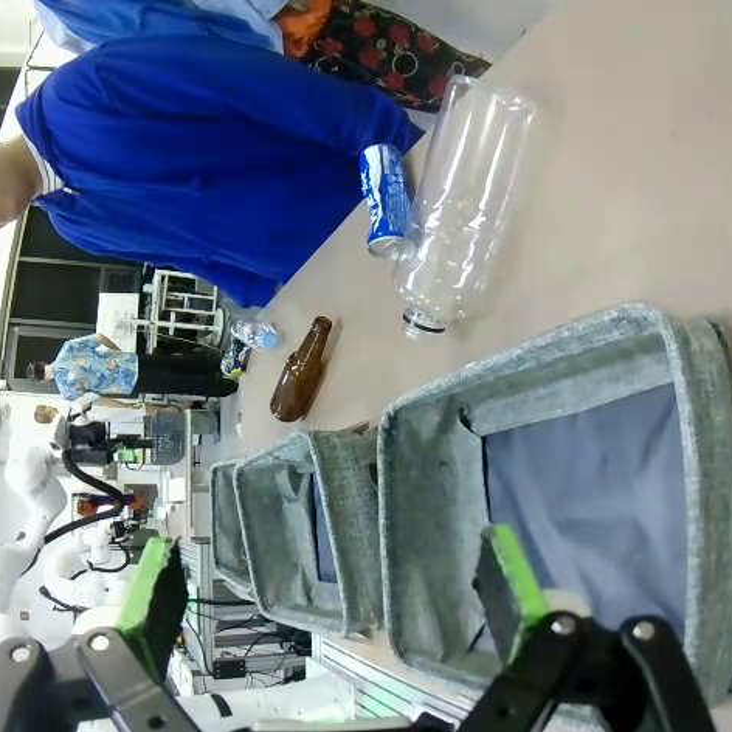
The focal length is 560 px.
width (the blue can) - 4.5 cm.
